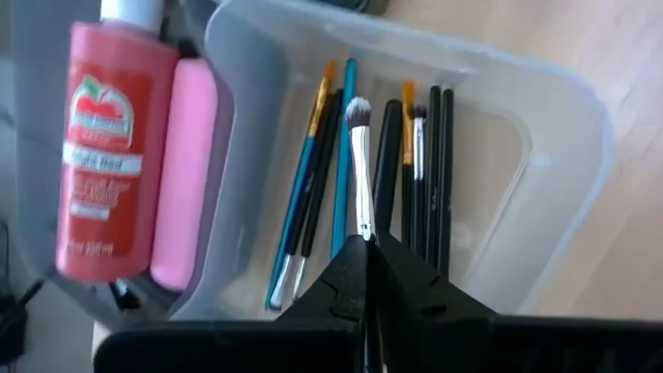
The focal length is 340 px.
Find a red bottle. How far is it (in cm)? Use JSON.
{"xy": [109, 136], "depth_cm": 16.8}
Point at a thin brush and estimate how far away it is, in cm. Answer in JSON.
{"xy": [362, 167], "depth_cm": 12.8}
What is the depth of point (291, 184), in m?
0.216
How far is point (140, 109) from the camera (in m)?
0.169
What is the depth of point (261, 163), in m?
0.211
